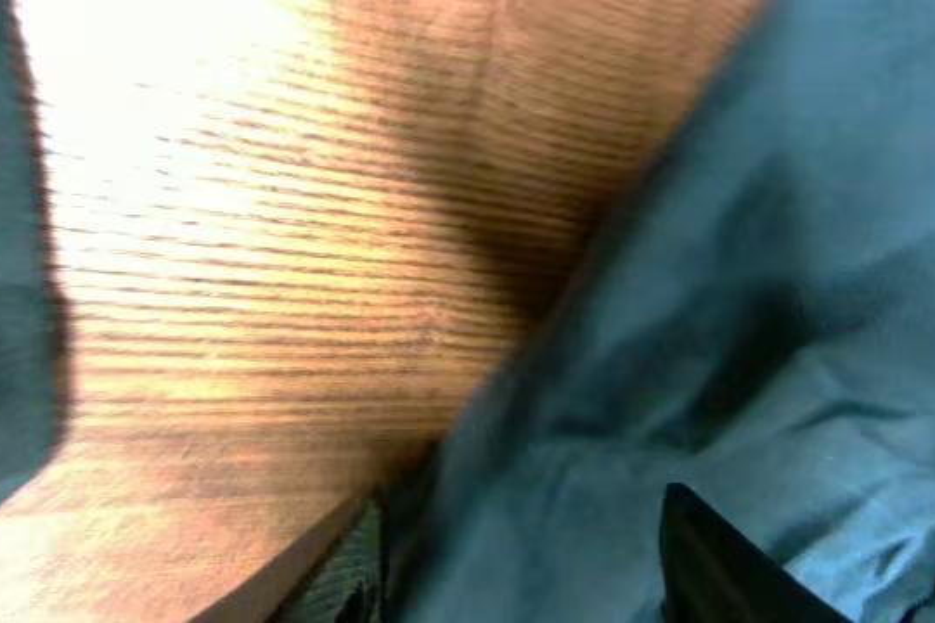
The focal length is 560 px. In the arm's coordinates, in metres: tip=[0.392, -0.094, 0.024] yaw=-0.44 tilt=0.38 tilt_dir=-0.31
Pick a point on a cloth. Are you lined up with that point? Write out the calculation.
Cloth: pixel (14, 336)
Where the gripper would land: (470, 408)
Error right in the picture ≈ -0.071 m
Error up in the picture ≈ 0.032 m
Picture right, in the arm's axes = (cos(yaw), sin(yaw)) = (cos(-0.44), sin(-0.44)) = (0.905, -0.426)
Picture up, in the arm's axes = (-sin(yaw), cos(yaw)) = (0.426, 0.905)
Move = error right · picture right + error up · picture up = -0.071 · (0.905, -0.426) + 0.032 · (0.426, 0.905) = (-0.051, 0.059) m
Target = tip + move = (0.392, -0.094) + (-0.051, 0.059) = (0.341, -0.035) m
Length of the move = √((-0.051)² + 0.059²) = 0.078 m
Lined up (within 0.02 m)? 0.078 ≥ 0.02, so no
